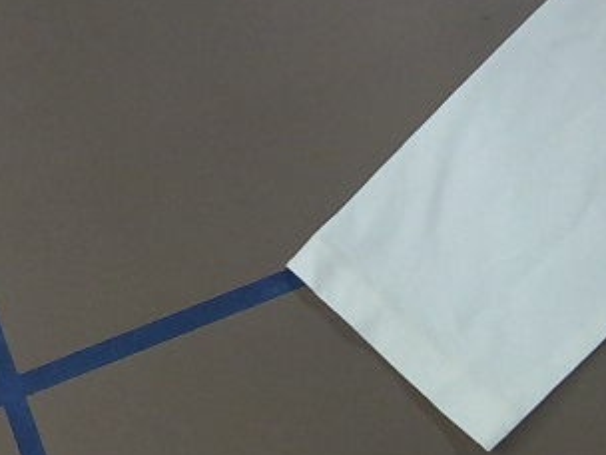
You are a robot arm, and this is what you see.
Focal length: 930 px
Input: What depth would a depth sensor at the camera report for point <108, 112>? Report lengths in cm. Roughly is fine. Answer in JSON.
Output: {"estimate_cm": 42}
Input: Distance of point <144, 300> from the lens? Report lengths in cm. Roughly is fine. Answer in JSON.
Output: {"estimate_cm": 40}
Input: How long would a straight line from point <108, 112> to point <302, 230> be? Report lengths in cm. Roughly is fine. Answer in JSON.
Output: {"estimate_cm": 10}
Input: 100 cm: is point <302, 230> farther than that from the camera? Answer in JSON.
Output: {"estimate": false}
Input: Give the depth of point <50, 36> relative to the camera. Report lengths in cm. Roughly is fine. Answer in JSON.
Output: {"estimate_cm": 43}
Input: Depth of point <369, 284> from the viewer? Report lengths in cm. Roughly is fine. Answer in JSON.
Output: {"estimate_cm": 40}
